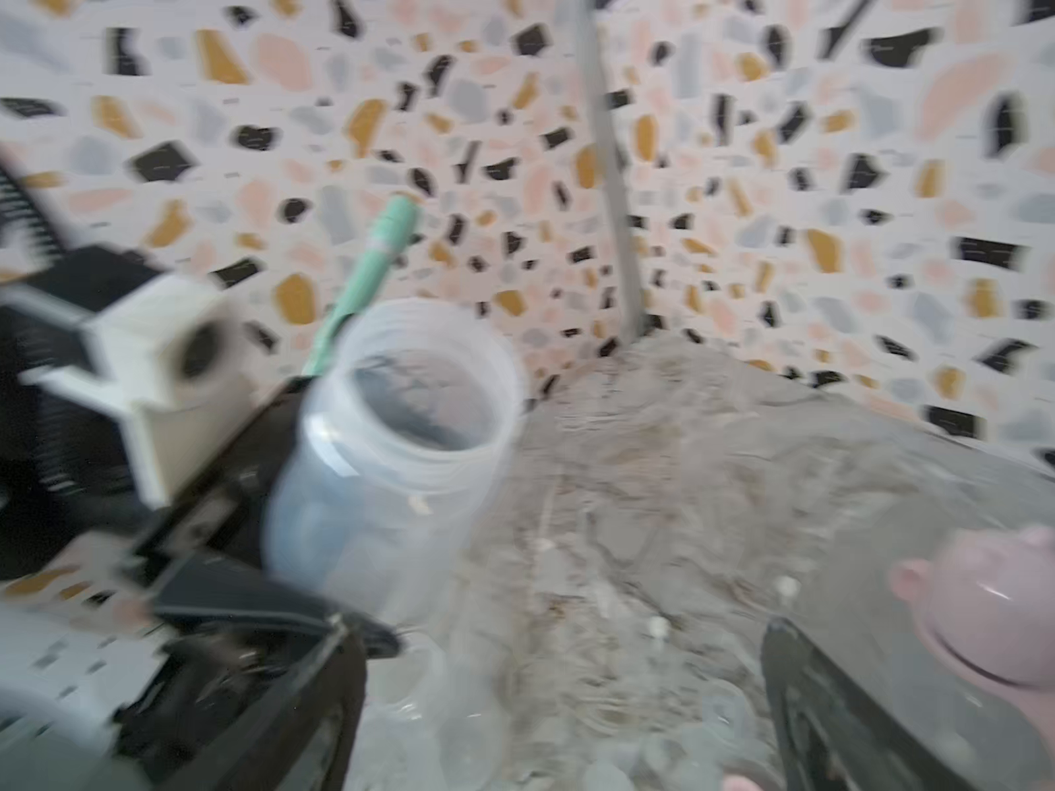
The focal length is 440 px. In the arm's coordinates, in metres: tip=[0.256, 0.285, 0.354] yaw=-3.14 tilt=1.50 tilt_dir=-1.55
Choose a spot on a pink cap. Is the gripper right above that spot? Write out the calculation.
Pink cap: pixel (999, 610)
Spot straight below the gripper: below the image
Error right in the image ≈ 0.185 m
Error up in the image ≈ 0.088 m
Image right, in the arm's axes = (cos(yaw), sin(yaw)) = (cos(-3.14), sin(-3.14)) = (-1.000, -0.002)
Image up, in the arm's axes = (-sin(yaw), cos(yaw)) = (0.002, -1.000)
Move = error right * image right + error up * image up = 0.185 * (-1.000, -0.002) + 0.088 * (0.002, -1.000) = (-0.185, -0.088) m
Goal = tip + move = (0.256, 0.285) + (-0.185, -0.088) = (0.071, 0.197) m
Distance to move = sqrt((-0.185)^2 + (-0.088)^2) = 0.205 m
Lined up (within 0.02 m)? 0.205 >= 0.02, so no
